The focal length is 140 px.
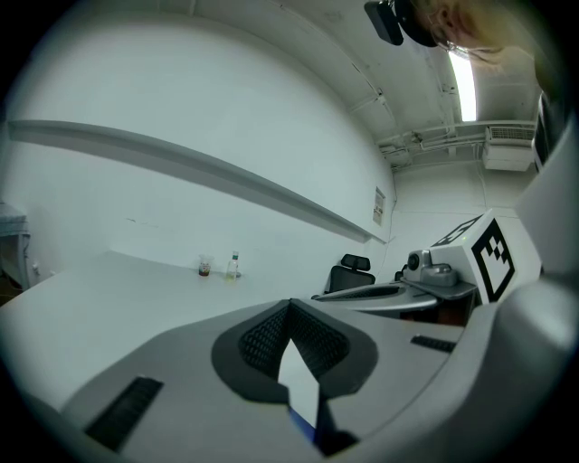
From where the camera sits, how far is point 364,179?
65.65 inches

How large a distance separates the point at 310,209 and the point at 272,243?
51.6 cm

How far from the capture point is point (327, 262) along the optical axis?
154.5 centimetres

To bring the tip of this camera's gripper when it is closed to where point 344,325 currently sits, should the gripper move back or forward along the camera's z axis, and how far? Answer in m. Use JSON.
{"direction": "back", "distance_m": 0.047}

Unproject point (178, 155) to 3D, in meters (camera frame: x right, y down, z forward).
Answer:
(-0.725, -0.501, 0.683)

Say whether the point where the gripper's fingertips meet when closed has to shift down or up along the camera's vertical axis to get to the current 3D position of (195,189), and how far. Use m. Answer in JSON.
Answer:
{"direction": "up", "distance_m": 0.337}

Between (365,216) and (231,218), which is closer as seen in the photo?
(231,218)

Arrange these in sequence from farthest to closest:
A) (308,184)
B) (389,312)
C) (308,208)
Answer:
(308,208)
(308,184)
(389,312)

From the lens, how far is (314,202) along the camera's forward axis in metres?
1.164

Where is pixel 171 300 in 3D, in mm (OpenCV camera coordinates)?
(-471, 274, 412)

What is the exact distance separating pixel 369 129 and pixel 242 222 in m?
2.451

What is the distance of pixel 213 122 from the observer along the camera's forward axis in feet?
2.178

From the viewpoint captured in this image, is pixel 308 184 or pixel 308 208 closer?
pixel 308 184

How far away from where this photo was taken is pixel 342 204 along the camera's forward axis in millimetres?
1396

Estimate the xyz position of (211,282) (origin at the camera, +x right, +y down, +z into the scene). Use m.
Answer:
(-0.454, 0.293, 0.708)

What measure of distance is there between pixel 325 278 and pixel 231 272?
1.133 metres

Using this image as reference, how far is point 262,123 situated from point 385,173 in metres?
2.462

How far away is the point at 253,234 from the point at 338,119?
166.5 cm

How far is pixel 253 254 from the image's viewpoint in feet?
3.432

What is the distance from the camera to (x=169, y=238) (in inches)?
28.10

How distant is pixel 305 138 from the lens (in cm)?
107.2

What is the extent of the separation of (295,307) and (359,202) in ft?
5.926

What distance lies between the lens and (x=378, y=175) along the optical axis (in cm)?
196.5

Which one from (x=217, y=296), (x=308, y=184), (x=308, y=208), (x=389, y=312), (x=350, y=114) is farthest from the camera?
(x=350, y=114)

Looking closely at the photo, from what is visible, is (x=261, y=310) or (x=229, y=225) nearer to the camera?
(x=261, y=310)

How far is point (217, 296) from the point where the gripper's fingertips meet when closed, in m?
0.654

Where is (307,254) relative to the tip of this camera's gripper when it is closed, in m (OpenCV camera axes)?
(0.169, 0.171, 1.244)
